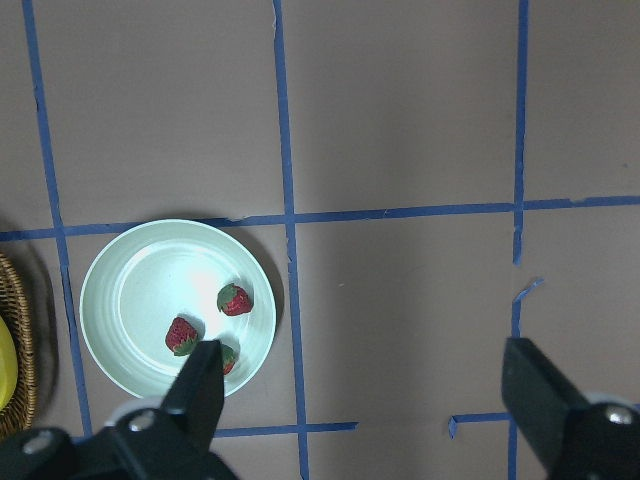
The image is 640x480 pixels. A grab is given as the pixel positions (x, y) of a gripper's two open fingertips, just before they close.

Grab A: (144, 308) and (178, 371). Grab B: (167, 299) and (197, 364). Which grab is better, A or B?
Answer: B

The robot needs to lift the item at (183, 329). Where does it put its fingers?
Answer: [[160, 317], [201, 347]]

